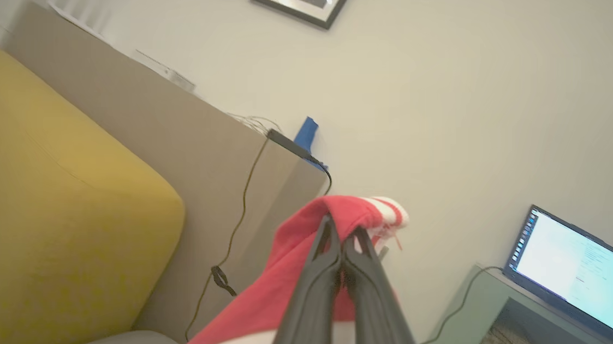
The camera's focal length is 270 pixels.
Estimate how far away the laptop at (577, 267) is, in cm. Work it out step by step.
Physical size ≈ 22.9 cm
Endpoints: (556, 307), (595, 236)
Apparent size = sqrt((595 - 556)^2 + (307 - 236)^2) = 81 px
Distance from the camera = focal length * physical size / apparent size = 270 * 22.9 / 81 = 76.3 cm
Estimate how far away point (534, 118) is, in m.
0.81
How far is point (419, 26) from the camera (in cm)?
92.7
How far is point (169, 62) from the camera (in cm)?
115.5
